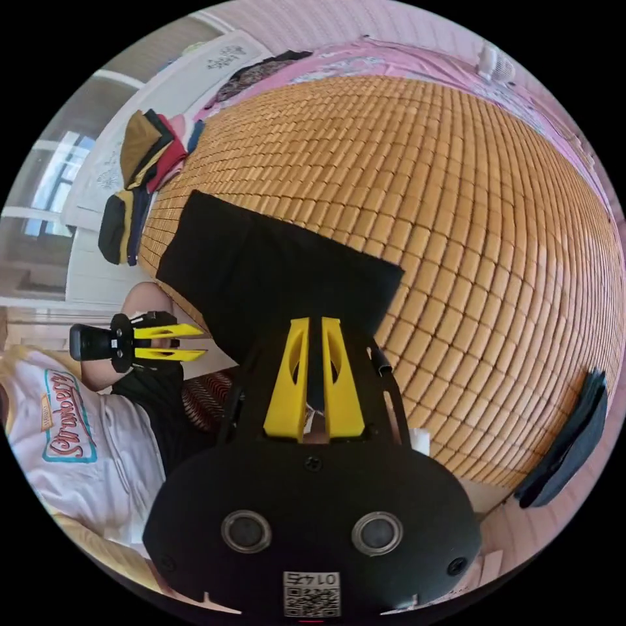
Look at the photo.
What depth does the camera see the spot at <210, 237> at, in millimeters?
That's 334 millimeters.

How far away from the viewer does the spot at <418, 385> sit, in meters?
It's about 0.197 meters away.

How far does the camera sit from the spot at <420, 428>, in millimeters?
About 189 millimeters from the camera.

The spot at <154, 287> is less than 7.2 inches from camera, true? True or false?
false

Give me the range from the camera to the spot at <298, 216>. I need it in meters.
Looks like 0.271 meters.

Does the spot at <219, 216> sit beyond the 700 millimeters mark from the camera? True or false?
false

